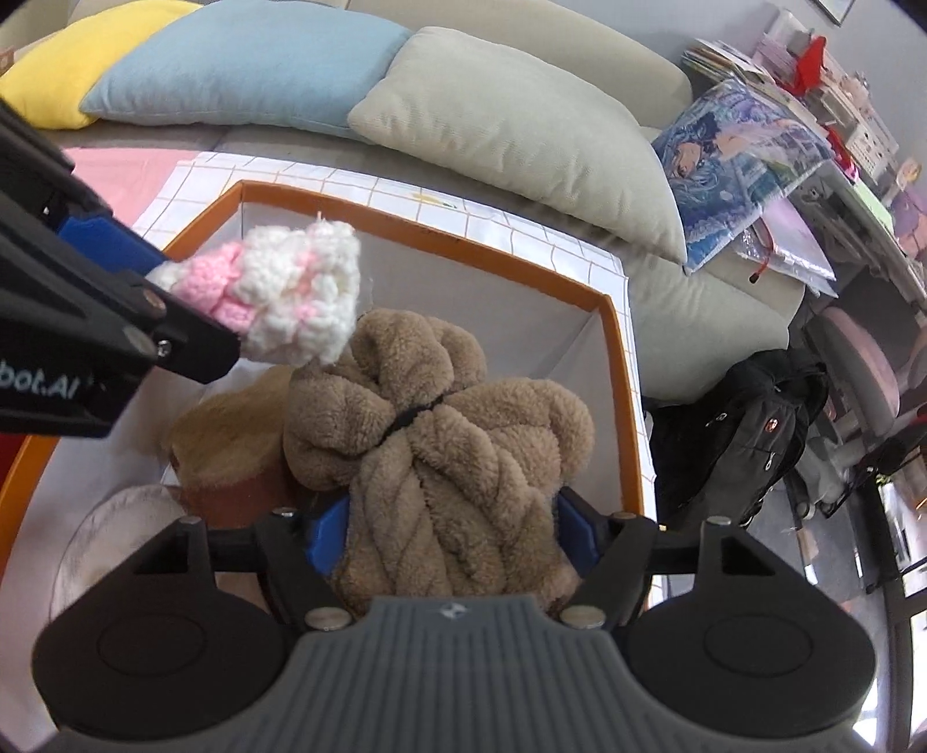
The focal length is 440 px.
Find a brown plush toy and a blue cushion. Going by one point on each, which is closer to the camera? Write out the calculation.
Brown plush toy: pixel (455, 466), depth ≈ 11.1 cm
Blue cushion: pixel (735, 153), depth ≈ 49.3 cm
Depths: 11.1 < 49.3
Answer: brown plush toy
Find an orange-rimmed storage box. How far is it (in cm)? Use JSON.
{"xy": [542, 325], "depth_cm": 24.2}
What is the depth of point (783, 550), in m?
0.860
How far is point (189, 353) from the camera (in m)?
0.095
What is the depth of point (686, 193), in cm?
56.7
